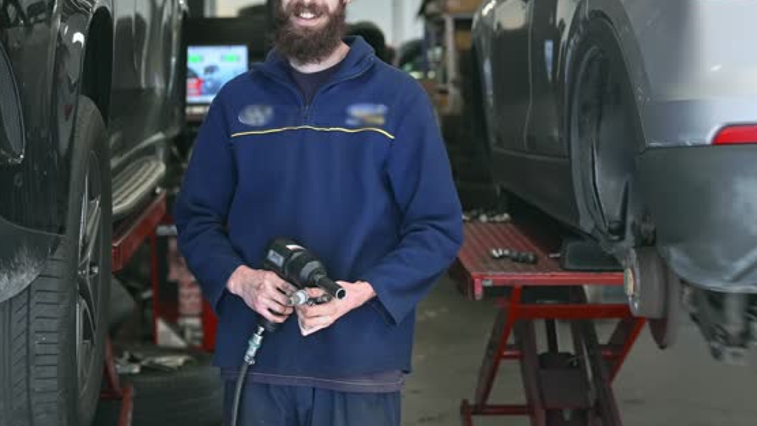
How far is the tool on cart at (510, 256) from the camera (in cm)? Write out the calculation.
Opposite edges: (489, 252), (538, 259)
Physical size ~ 13.4 cm
Apparent size = sqrt((538 - 489)**2 + (259 - 252)**2) = 49 px
Focal length ~ 1040 px
Depth = focal length * physical size / apparent size = 1040 * 13.4 / 49 = 284.4 cm
